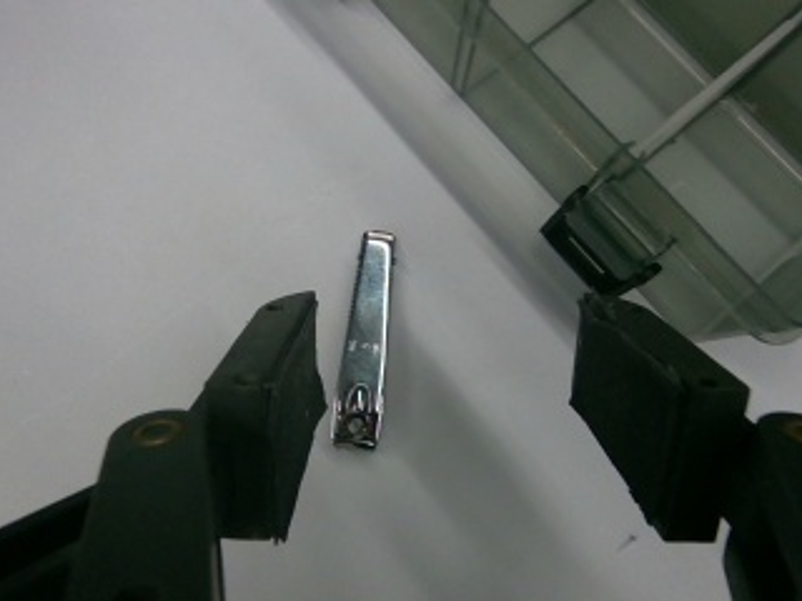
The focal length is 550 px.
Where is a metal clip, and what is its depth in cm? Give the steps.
Pixel: (362, 371)
Edge pixels: (353, 445), (380, 231)
Apparent size = √((380 - 353)² + (445 - 231)²) = 216 px
True size ≈ 5.6 cm
Distance from the camera = focal length · true size / apparent size = 550 · 5.6 / 216 = 14.3 cm
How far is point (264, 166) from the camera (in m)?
0.153
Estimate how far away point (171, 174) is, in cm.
15.2
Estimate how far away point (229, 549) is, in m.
0.134
